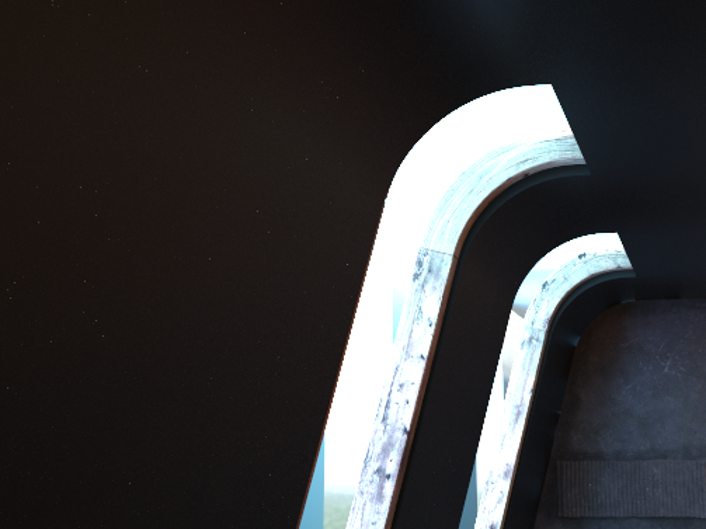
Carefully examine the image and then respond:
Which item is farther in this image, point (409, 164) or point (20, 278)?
point (409, 164)

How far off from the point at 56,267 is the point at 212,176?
68cm

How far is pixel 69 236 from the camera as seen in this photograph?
2664 mm

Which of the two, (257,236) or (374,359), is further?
(374,359)

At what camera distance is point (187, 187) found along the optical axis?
312 cm

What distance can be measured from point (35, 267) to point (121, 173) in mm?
332

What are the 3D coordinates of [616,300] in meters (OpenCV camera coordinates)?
(2.22, 0.30, 10.36)

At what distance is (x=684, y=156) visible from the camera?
5580 mm

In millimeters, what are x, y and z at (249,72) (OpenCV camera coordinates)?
(-279, -516, 3282)

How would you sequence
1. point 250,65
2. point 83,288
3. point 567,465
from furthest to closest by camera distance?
point 567,465, point 250,65, point 83,288

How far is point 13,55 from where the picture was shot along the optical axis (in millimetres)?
2322

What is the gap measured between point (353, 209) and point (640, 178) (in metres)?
2.21

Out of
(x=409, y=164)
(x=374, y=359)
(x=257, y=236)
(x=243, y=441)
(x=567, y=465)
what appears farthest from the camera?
(x=567, y=465)

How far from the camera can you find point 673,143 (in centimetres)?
536

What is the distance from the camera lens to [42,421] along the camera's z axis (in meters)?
2.75

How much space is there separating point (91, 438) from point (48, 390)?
0.27 metres

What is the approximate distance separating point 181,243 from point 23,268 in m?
0.67

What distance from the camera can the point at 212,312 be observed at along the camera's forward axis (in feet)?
11.3

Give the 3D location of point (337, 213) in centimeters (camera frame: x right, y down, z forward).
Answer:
(-5, -17, 420)

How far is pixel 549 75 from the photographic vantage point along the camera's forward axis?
14.5ft

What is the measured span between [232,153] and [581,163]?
9.87 ft

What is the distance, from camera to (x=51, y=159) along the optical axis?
253 cm

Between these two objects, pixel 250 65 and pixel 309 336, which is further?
pixel 309 336
